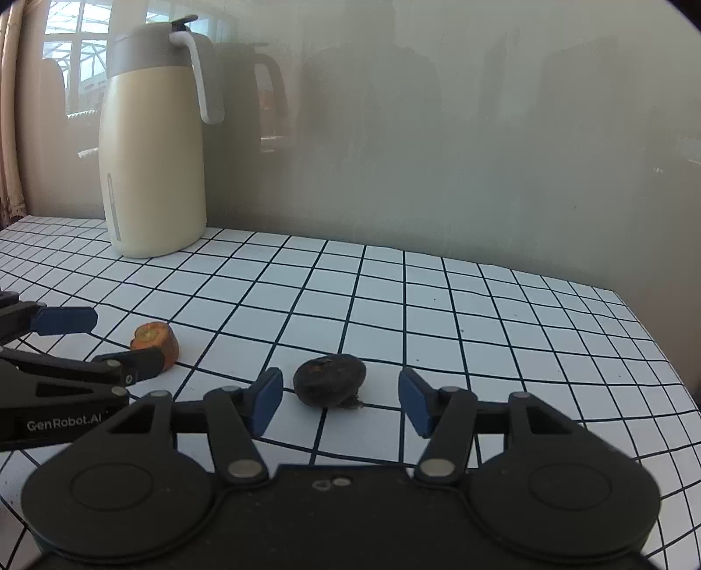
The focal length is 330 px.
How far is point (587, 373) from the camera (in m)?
0.22
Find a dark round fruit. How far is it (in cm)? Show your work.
Pixel: (330, 379)
Edge pixels: (292, 381), (364, 381)
Apparent size = 364 - 292 = 72 px
Actual size: about 4.2 cm
Depth = focal length * actual size / apparent size = 330 * 4.2 / 72 = 19.2 cm
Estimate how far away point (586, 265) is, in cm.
37.1
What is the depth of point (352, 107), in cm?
33.4
